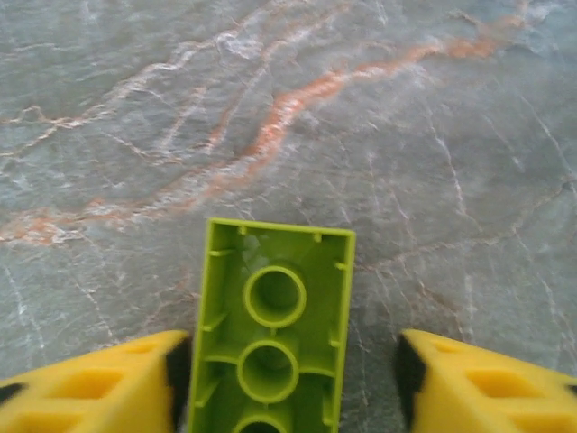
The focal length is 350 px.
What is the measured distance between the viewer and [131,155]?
103 mm

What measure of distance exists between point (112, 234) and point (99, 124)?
33 millimetres

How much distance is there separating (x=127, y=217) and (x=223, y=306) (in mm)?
41

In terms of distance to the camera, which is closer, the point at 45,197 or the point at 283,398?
the point at 283,398

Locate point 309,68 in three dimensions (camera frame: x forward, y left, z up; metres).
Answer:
(0.100, -0.005, 0.041)

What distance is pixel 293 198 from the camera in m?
0.098

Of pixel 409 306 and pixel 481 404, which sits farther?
pixel 409 306

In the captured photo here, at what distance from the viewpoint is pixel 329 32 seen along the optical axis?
101 millimetres

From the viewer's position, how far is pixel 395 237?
0.313 ft

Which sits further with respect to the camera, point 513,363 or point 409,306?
point 409,306

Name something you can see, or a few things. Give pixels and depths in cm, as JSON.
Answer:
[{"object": "upturned lime green lego", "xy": [273, 347], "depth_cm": 8.2}]

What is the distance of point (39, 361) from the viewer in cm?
10.1

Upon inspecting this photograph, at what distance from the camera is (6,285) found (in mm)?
103

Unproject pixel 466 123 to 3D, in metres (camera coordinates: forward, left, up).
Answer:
(0.096, -0.048, 0.025)

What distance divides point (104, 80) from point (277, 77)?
5.2 centimetres

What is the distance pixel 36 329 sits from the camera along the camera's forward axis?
0.101 meters

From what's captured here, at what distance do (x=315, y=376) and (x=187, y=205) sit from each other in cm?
5.7

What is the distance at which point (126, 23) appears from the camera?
105 mm
